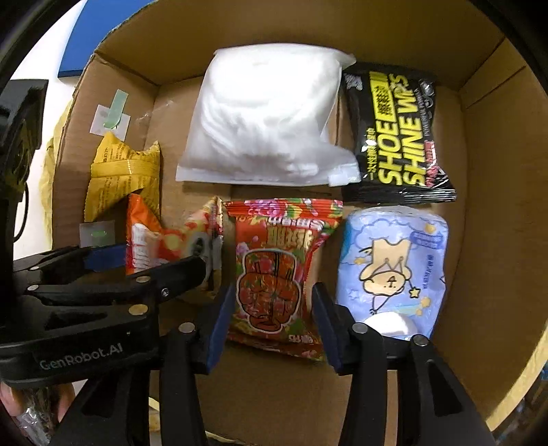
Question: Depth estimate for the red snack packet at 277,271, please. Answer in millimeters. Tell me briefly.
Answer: I'd estimate 127 mm.

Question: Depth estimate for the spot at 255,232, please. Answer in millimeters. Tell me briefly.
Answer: The depth is 131 mm.

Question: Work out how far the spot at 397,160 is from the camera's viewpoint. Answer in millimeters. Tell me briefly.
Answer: I'd estimate 103 mm.

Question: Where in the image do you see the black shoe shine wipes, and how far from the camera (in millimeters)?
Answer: 397,137, 102 mm

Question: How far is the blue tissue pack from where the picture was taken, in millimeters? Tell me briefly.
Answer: The depth is 108 mm.

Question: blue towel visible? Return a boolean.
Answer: False

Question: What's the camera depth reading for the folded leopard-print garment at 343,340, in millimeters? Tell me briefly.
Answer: There isn't a folded leopard-print garment in this view.

